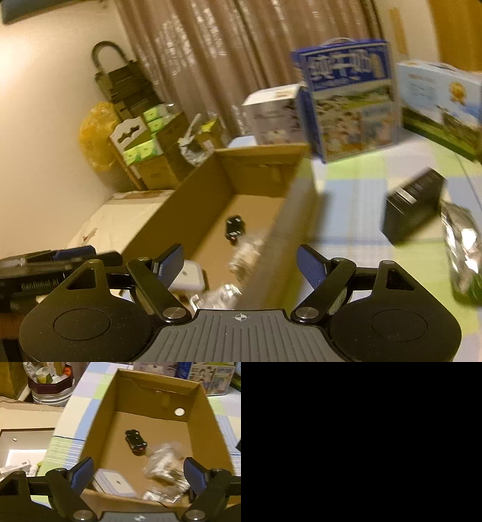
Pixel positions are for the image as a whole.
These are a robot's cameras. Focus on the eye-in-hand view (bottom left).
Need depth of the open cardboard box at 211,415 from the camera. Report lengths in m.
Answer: It's about 0.360 meters away.
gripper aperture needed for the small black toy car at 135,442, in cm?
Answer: Somewhere near 3.7 centimeters.
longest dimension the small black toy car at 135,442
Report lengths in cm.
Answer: It measures roughly 6.8 centimeters.
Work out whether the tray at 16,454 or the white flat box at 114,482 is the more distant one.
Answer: My answer is the tray.
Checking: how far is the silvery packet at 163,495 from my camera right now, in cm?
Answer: Maybe 32.4 centimeters.
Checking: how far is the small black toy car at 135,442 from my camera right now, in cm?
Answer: The depth is 41.1 centimeters.
